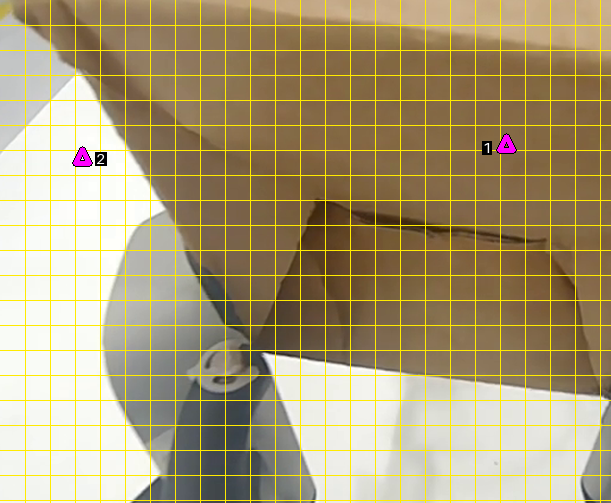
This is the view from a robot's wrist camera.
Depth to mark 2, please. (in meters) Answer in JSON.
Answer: {"result_m": 0.448}
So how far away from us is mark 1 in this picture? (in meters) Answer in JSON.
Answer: {"result_m": 0.053}
